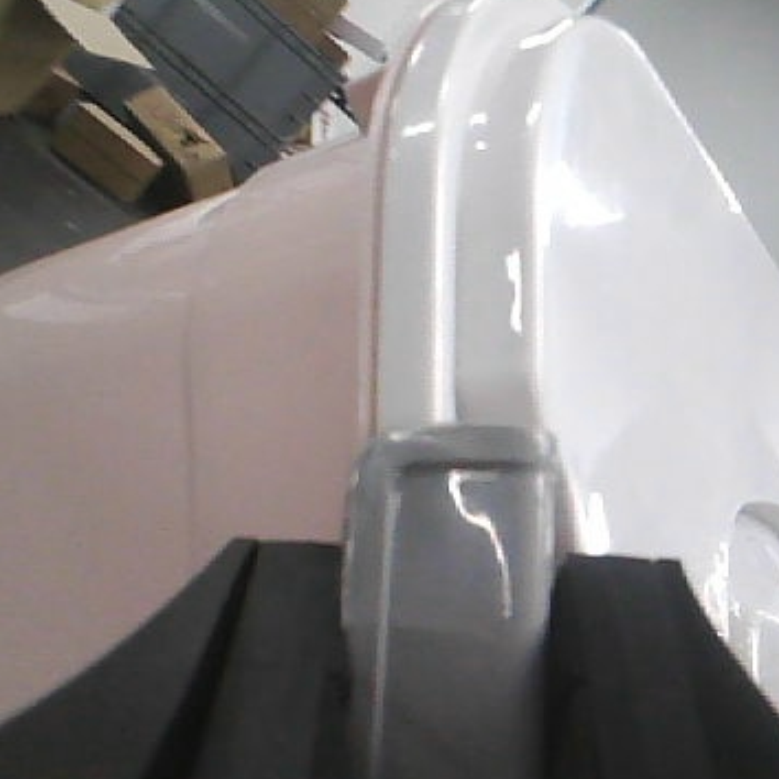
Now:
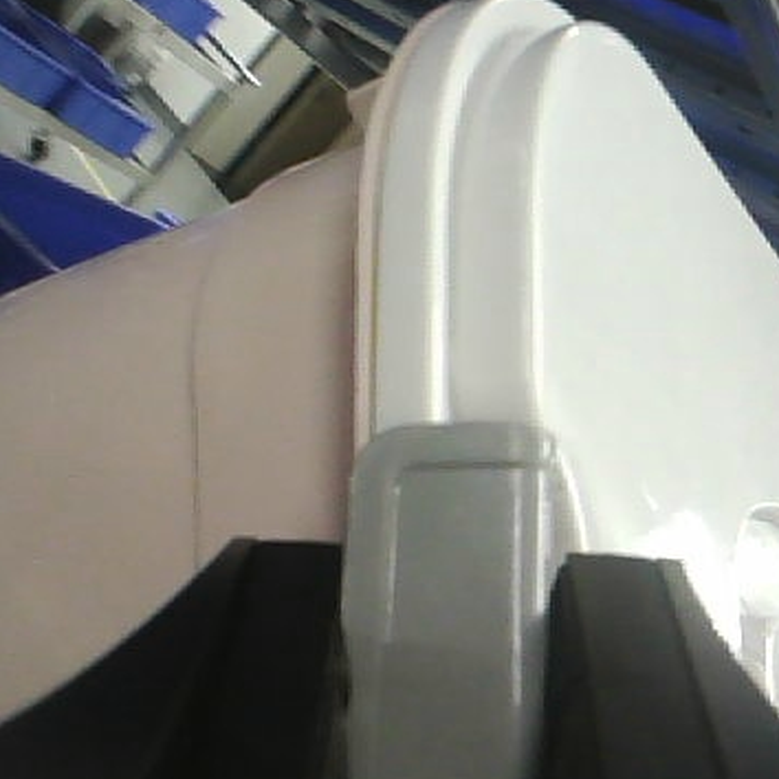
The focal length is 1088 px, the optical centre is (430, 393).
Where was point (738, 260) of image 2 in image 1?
[727, 255]
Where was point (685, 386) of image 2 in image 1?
[676, 381]
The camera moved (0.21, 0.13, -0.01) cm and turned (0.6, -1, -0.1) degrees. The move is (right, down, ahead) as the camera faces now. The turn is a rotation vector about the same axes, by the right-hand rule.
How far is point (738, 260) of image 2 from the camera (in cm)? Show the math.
Match in image 1: (727, 255)
Lens distortion: small
Without the rotation = (727, 255) rotated by (-0.6, 1, 0.1) degrees = (747, 266)
Disparity in x = 747 − 738 = 9 px, too small to triangulate
Depth ≈ 22.9 cm
